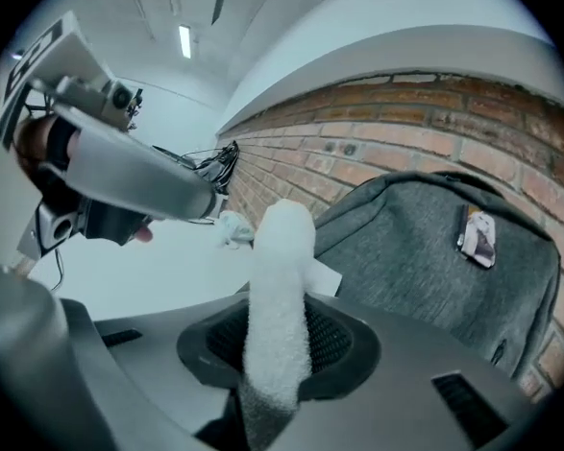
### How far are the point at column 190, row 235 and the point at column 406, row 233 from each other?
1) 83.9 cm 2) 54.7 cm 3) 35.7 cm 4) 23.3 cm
2)

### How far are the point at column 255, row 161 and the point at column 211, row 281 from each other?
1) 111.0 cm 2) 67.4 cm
2)

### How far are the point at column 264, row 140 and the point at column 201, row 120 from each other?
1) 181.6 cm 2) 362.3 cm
2)

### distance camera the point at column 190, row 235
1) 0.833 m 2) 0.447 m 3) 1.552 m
2)

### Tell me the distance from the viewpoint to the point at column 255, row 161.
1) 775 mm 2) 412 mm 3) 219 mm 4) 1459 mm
1)

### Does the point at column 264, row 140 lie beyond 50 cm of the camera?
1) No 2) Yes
2)

